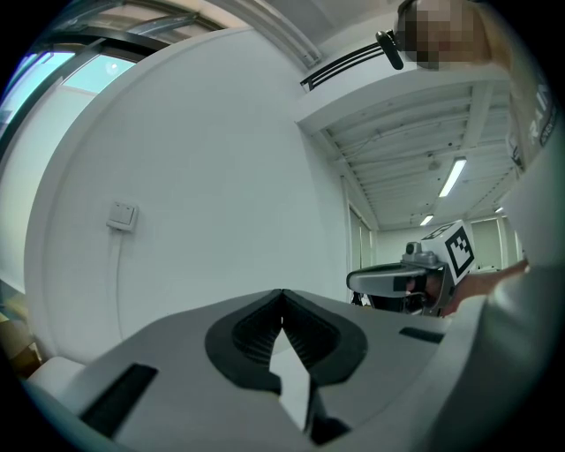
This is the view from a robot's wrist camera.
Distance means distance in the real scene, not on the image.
Measure how far pixel (312,255) and pixel (294,235) are from each other. Tell me briefly.
=> Straight-line distance, pixel (312,255) to pixel (294,235): 9.9 in.
Which lies at a shorter distance from the camera: pixel (299,238) or pixel (367,182)? Use a full sentence.
=> Between pixel (299,238) and pixel (367,182), the lens is nearest to pixel (299,238).
Pixel (294,235) — depth? Use a full sentence.
=> From where the picture was taken, pixel (294,235) is about 31.9 in away.
Checking: how far is pixel (214,278) from my camera right now? Use a full sentence.
=> From the viewpoint of this photo, pixel (214,278) is 17.5 in away.
What's the depth to pixel (328,192)? Tell me briefly.
=> The z-distance from the camera to pixel (328,192) is 51.7 in.
is pixel (312,255) more distant from the lens than pixel (200,116)
(yes/no)
=> yes
